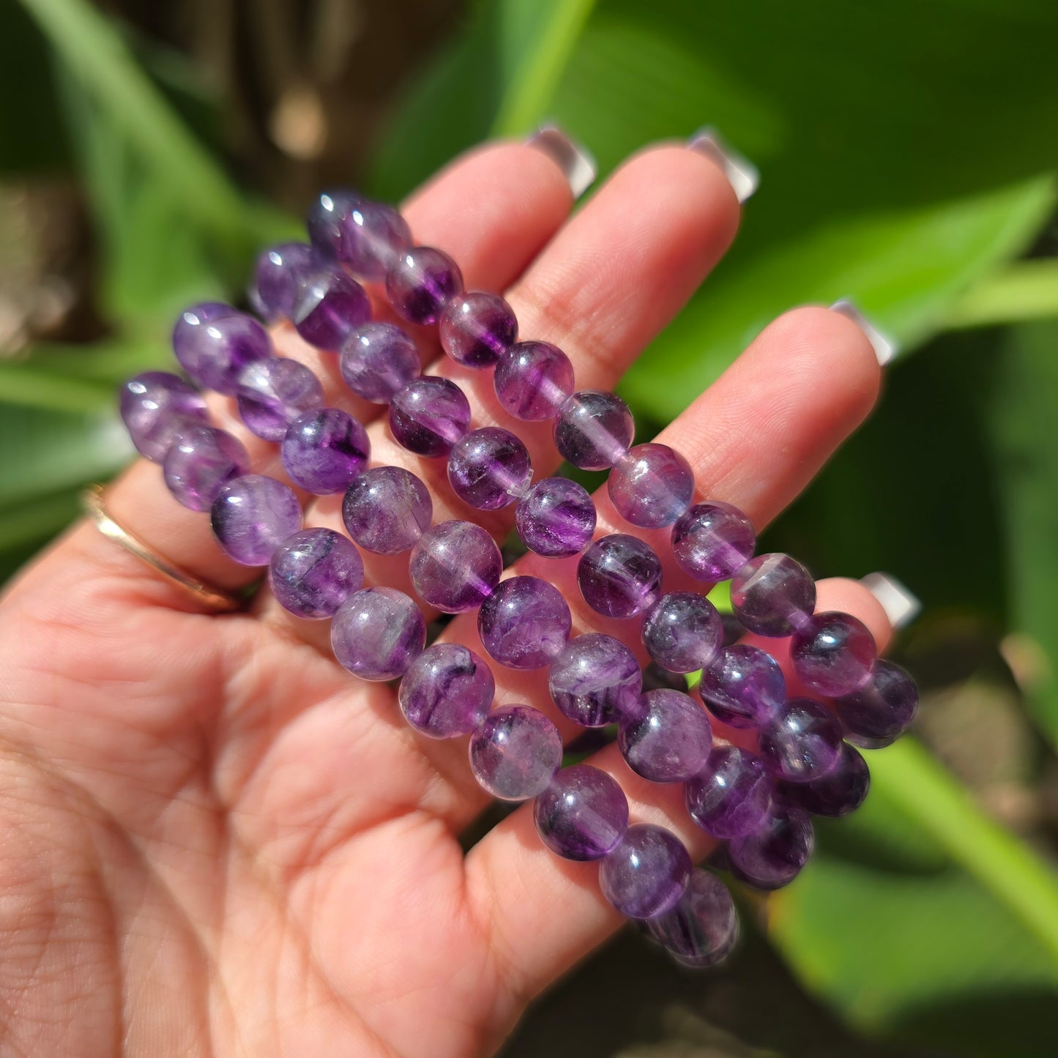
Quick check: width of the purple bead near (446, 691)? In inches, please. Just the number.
0.4
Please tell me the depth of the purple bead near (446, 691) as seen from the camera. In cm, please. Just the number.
14.8
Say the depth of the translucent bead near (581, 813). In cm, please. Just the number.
14.6
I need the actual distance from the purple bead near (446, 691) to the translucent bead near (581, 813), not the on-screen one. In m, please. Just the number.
0.019
